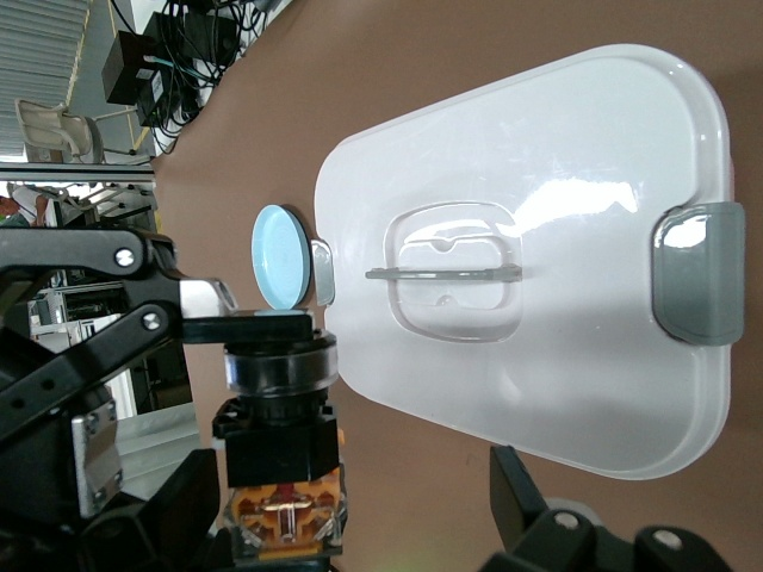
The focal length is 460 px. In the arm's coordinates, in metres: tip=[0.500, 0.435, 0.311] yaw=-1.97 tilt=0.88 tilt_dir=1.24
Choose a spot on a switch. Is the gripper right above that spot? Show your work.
Switch: at (280, 448)
Where the gripper would land: (353, 455)
Gap right in the picture ≈ 0.001 m
Gap up in the picture ≈ 0.013 m
Picture right, in the arm's axes = (cos(yaw), sin(yaw)) = (cos(-1.97), sin(-1.97)) = (-0.389, -0.921)
Picture up, in the arm's axes = (-sin(yaw), cos(yaw)) = (0.921, -0.389)
Move = gap right * picture right + gap up * picture up = 0.001 * (-0.389, -0.921) + 0.013 * (0.921, -0.389) = (0.012, -0.006) m
Goal = tip + move = (0.500, 0.435) + (0.012, -0.006) = (0.512, 0.429) m
Length of the move = sqrt(0.012^2 + (-0.006)^2) = 0.013 m
Lined up (within 0.02 m)? 0.013 < 0.02, so yes
